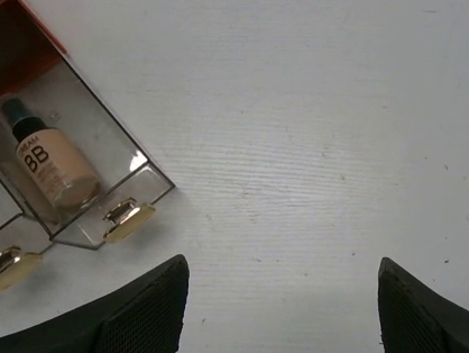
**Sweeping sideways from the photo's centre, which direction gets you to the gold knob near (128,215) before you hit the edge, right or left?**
Left.

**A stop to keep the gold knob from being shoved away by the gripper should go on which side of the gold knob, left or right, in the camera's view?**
Left.

